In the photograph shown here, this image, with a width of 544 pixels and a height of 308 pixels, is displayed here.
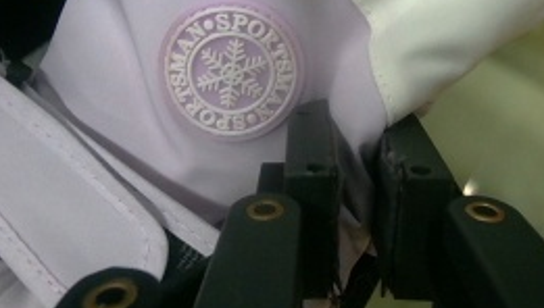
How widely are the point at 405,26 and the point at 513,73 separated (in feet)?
0.60

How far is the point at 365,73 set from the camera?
0.303 ft

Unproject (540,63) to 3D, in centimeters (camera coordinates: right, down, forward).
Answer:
(14.5, -4.9, 23.1)

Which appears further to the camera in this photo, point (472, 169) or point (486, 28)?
point (472, 169)

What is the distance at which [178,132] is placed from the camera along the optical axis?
9.8 cm

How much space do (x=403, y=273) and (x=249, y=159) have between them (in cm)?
4.0

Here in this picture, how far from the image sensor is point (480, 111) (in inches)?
9.11

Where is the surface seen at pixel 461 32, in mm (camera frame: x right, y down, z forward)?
(37, -24, 84)

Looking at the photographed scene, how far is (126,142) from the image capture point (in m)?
0.10

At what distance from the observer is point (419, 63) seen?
0.09m

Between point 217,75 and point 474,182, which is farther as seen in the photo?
point 474,182

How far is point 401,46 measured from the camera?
0.288 feet

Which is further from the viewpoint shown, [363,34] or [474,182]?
[474,182]

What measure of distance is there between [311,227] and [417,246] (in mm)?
19

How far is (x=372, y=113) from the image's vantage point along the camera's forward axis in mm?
93

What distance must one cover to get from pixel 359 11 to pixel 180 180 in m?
0.05

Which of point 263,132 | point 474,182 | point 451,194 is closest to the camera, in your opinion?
point 451,194

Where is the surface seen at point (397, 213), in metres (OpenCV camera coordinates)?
(0.022, 0.010, 0.080)

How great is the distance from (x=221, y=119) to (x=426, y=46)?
1.75 inches

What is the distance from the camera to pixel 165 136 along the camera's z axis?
9.9 cm

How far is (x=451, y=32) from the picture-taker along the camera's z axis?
0.276 feet

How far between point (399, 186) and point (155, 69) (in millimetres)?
54

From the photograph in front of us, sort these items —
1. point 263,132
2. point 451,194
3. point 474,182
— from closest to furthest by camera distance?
point 451,194, point 263,132, point 474,182
